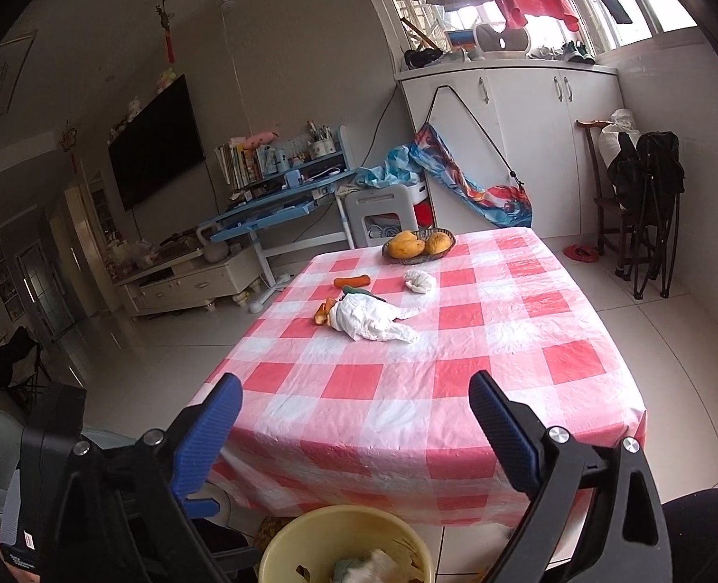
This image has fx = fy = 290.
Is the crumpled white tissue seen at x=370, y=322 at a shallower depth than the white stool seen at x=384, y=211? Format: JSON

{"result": true}

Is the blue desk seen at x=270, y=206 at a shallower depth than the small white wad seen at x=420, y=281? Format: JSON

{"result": false}

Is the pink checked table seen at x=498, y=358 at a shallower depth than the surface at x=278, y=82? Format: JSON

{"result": true}

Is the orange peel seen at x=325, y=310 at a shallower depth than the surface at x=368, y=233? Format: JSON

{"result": true}

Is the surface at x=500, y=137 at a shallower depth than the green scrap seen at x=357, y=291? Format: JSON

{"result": false}

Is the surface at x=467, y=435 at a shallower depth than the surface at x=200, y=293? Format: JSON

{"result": true}

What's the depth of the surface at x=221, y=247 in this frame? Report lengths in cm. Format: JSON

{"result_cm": 163.3}

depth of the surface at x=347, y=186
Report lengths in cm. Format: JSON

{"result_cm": 141.4}

